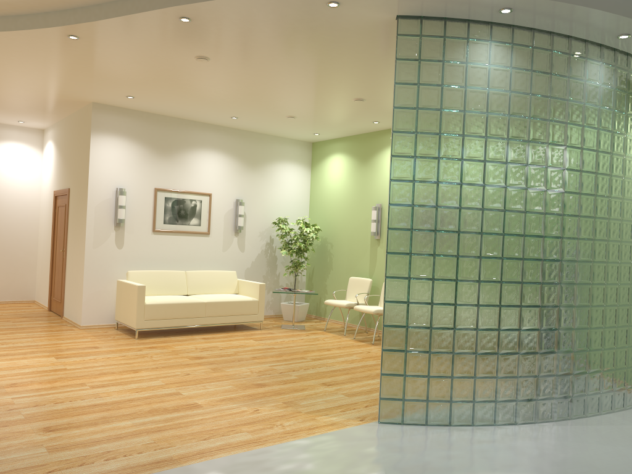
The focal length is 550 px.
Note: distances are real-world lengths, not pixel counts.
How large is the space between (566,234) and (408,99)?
1.83 metres

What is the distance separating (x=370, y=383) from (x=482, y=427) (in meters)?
1.46

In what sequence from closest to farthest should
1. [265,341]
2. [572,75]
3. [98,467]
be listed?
[98,467]
[572,75]
[265,341]

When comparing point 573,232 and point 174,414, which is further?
point 573,232

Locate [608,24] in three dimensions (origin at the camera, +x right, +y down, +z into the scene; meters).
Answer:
(2.39, -1.73, 4.47)

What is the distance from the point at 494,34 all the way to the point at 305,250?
593 centimetres

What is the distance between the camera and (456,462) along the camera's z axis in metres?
3.76

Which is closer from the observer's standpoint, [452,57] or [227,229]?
[452,57]

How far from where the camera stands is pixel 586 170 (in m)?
4.86

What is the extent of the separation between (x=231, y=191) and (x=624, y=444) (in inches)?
274

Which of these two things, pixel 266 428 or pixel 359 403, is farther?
pixel 359 403

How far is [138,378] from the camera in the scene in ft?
18.1

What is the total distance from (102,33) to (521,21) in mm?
3787

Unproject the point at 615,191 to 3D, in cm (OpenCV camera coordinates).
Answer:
(277, -43, 506)

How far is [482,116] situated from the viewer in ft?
14.9

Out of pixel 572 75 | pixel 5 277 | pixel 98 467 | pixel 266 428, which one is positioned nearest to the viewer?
pixel 98 467

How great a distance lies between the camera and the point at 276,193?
10.1 metres

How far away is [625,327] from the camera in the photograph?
17.0ft

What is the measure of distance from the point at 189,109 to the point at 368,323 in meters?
4.47

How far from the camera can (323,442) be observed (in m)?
4.00

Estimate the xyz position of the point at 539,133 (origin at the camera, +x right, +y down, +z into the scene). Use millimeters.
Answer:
(1907, -886, 4665)

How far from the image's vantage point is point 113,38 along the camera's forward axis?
5349mm

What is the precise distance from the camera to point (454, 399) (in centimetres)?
450
